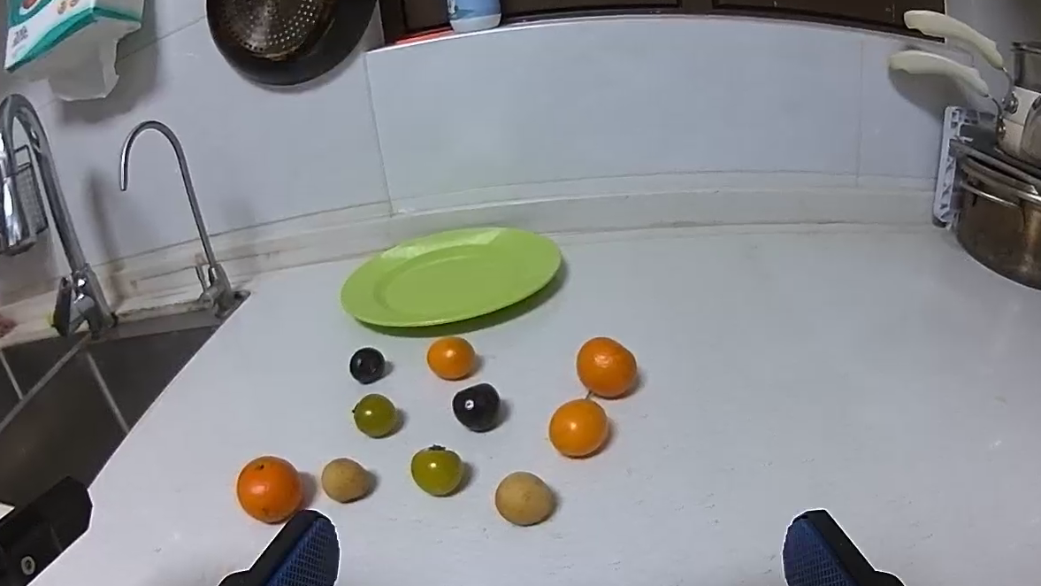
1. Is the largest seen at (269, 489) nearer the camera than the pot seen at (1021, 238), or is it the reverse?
The largest sits closer.
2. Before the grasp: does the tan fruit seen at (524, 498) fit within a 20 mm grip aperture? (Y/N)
N
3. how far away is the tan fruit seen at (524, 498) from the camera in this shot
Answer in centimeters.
27 cm from the camera.
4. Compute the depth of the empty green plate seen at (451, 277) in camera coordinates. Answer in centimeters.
Close to 55 cm.
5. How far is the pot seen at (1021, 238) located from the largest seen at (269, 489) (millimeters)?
That's roughly 728 mm.
